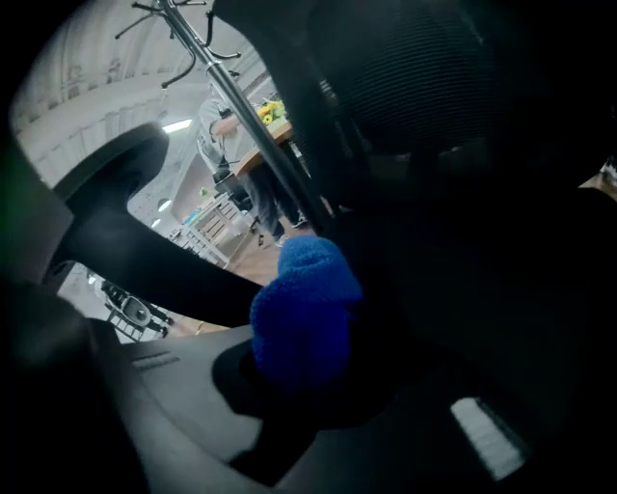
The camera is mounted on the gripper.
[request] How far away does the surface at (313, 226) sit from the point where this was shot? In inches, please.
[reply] 18 in from the camera.
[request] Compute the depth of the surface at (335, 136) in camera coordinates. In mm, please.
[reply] Estimated at 136 mm.
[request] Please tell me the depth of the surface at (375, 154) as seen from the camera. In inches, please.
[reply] Depth: 6 in.
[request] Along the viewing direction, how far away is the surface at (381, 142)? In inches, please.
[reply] 5 in or so.
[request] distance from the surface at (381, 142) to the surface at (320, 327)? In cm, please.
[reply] I get 18 cm.
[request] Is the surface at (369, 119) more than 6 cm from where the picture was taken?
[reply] yes
